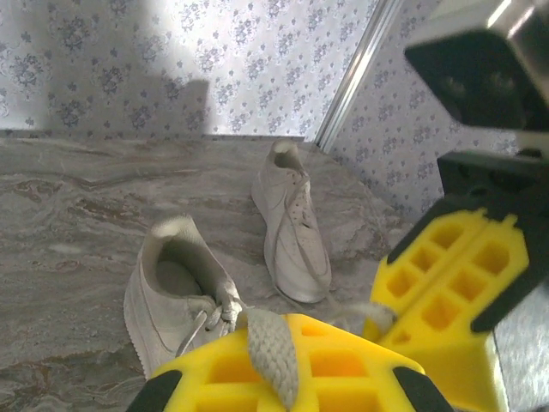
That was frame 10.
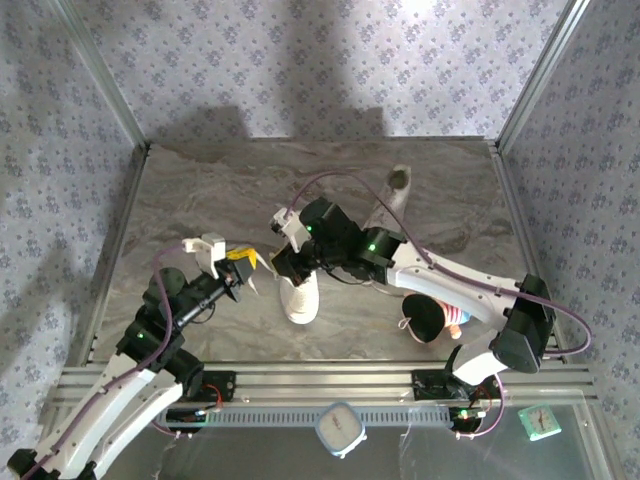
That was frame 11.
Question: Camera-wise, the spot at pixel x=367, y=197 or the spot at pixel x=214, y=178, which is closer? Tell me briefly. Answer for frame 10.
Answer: Going with the spot at pixel x=214, y=178.

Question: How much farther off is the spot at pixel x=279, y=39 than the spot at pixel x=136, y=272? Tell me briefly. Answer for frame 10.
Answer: Estimated 405 millimetres.

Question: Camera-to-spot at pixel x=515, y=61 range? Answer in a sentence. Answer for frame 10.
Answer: It's 89 millimetres away.

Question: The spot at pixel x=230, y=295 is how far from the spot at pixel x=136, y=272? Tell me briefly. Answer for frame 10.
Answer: Straight line: 98 millimetres.

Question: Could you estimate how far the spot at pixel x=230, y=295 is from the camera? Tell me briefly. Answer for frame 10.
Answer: Estimated at 281 millimetres.

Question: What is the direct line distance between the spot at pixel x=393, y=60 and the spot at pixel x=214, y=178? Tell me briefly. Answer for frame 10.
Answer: Somewhere around 564 millimetres.

